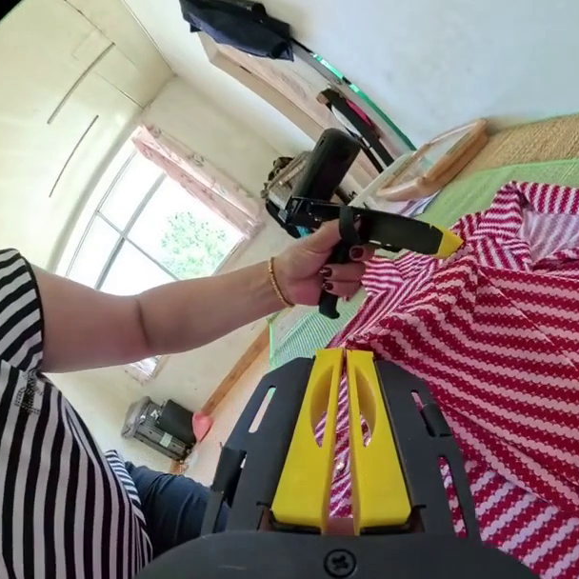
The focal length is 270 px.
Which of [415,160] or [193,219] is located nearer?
[415,160]

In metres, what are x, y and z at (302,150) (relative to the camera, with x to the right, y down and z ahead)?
(0.055, -0.992, 1.825)

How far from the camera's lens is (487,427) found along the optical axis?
0.107 metres

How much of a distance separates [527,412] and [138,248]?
3109 mm

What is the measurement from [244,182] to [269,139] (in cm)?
44.5

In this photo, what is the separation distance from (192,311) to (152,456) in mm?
3194

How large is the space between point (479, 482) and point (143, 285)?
313.5 centimetres

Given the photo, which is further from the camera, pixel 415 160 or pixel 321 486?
pixel 415 160

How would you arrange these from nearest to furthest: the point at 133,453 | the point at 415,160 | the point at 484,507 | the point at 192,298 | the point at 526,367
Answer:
the point at 484,507 < the point at 526,367 < the point at 192,298 < the point at 415,160 < the point at 133,453

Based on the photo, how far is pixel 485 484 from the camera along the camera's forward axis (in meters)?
0.089

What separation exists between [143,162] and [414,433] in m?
3.153

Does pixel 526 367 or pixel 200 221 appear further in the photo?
pixel 200 221

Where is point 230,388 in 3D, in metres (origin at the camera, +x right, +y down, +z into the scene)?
(-0.676, 1.045, 2.781)

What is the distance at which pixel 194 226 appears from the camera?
2.600 metres

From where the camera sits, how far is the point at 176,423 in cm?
260.1

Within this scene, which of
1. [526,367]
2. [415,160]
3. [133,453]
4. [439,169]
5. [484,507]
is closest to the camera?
[484,507]

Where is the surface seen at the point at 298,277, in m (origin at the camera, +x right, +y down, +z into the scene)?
(0.009, -0.013, 0.282)

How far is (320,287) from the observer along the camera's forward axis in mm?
286

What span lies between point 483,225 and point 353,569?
347 mm

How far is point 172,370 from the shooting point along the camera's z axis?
2.771 m

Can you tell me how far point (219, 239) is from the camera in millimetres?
2622

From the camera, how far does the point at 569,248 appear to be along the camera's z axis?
0.140m

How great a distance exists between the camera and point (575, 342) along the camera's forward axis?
9.3 centimetres
